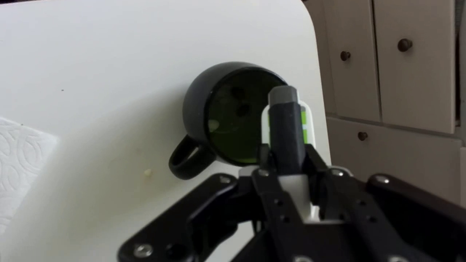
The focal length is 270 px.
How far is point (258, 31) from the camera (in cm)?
33.0
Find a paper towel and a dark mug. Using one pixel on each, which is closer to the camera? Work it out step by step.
Paper towel: at (28, 145), depth: about 27.2 cm
Dark mug: at (225, 102), depth: about 31.3 cm
Comparison: 27.2 < 31.3
Answer: paper towel
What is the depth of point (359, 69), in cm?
77.5
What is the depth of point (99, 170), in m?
0.30
